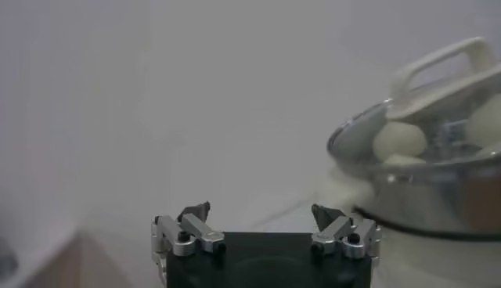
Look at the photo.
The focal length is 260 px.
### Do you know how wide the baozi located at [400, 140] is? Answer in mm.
Around 49 mm

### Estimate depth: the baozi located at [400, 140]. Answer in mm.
Around 380 mm

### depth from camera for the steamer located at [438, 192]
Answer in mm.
Around 215 mm

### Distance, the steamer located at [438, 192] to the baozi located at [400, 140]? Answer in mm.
Around 183 mm

